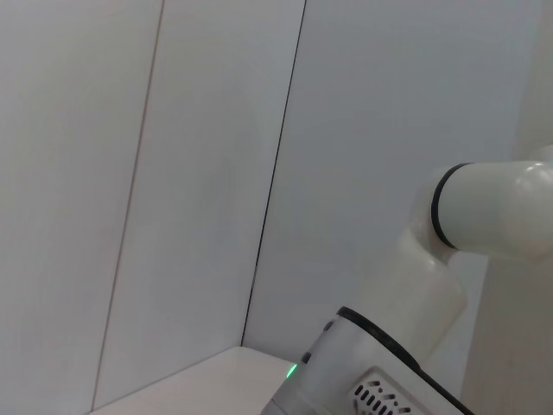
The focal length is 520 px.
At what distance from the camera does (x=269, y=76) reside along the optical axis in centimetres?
89.2

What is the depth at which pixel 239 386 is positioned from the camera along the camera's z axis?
786 millimetres

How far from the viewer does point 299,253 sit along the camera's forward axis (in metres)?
0.958

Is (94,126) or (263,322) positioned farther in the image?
(263,322)

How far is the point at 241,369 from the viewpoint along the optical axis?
2.815 feet

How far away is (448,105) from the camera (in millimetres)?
872

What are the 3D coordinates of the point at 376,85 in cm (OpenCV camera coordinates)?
(18.3, -21.7, 91.8)

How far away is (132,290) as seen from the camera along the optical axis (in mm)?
641

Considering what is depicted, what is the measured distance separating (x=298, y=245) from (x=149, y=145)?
415 mm

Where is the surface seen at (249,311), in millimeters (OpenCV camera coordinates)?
(-41, 191, 990)

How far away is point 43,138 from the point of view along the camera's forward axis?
0.475m

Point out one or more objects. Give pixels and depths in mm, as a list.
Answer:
- pale panelled wall (173, 173): 675 mm

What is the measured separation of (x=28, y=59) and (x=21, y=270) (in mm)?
185

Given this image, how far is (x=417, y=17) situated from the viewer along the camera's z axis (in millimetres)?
892

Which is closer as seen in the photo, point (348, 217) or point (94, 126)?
point (94, 126)

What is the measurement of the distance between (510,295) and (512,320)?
44 millimetres

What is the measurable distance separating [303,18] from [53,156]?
24.75 inches
